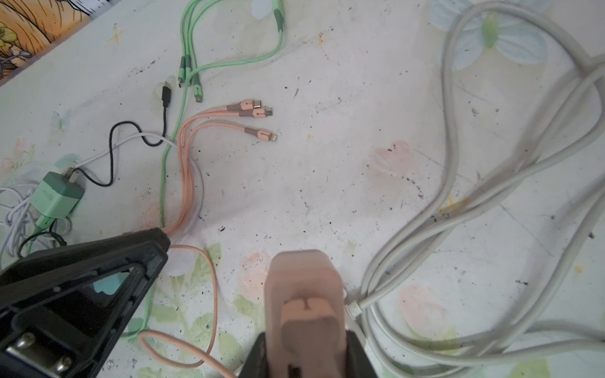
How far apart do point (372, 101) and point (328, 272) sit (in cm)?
21.2

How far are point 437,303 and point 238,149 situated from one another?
246 millimetres

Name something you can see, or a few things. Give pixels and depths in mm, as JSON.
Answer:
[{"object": "pink plug", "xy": [305, 306], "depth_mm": 75}]

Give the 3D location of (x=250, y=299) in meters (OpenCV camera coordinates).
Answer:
(-0.054, 0.108, 0.255)

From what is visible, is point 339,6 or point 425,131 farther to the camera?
point 339,6

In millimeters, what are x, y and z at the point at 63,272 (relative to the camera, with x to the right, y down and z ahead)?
(-129, 42, 135)

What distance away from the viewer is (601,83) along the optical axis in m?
0.20

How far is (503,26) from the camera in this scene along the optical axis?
228 millimetres

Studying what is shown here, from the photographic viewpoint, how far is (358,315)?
0.723 ft

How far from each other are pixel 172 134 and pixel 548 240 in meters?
0.39

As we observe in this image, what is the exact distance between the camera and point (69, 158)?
37.2cm

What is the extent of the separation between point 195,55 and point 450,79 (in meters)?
0.30

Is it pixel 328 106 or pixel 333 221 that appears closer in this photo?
pixel 333 221

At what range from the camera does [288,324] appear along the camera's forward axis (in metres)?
0.07

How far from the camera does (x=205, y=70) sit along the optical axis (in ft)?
1.06

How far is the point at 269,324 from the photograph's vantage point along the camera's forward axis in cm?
7.6

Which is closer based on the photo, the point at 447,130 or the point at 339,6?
the point at 447,130

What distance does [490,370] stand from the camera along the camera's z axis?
18.7 centimetres
